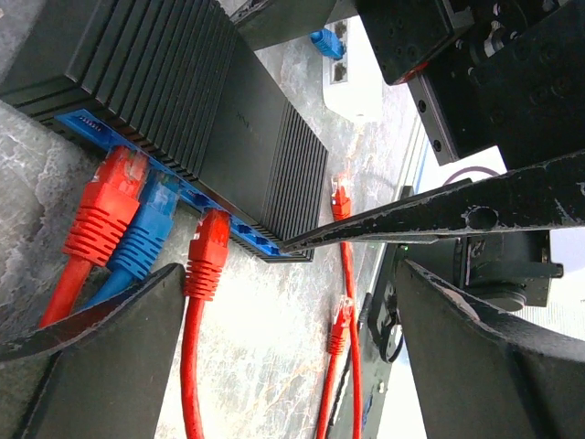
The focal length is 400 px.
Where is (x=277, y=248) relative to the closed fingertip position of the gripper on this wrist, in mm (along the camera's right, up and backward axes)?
(-6, 6, -30)

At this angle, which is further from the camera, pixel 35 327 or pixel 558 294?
pixel 558 294

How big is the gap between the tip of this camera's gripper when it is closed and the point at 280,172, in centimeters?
4.9

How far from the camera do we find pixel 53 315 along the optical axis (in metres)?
0.104

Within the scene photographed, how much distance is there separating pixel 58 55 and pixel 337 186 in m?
0.225

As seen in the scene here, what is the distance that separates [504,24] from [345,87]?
5.39 inches

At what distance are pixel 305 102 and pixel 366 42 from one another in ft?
0.255

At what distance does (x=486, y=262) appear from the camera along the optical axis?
360 mm

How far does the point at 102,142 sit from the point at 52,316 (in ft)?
0.166

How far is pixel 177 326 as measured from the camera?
0.136 metres

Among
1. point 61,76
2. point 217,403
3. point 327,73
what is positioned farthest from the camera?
point 327,73

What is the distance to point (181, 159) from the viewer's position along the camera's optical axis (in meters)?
0.122

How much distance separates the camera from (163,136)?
4.57 inches

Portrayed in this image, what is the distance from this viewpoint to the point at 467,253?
386mm

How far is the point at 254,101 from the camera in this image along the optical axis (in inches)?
6.31

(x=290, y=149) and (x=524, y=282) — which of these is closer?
(x=290, y=149)

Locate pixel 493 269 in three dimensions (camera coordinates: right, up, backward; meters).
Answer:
(0.181, -0.045, -0.354)

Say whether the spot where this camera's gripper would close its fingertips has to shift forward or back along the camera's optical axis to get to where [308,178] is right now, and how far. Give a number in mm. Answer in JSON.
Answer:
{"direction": "forward", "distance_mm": 51}

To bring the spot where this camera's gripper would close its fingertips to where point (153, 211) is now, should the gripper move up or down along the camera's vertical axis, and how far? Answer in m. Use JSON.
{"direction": "up", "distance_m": 0.021}

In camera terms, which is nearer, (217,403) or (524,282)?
(217,403)

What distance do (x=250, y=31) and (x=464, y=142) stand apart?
10.6 centimetres

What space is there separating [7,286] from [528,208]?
15.0 centimetres

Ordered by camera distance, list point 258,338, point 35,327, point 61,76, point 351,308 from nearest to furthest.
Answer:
point 61,76, point 35,327, point 258,338, point 351,308

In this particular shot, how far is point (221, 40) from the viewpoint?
14.2 centimetres

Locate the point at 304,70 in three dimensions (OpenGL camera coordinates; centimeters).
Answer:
(0.8, 9.7, -25.7)

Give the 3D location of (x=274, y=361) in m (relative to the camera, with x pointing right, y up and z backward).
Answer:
(-0.010, -0.082, -0.228)

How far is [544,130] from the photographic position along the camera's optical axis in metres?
0.126
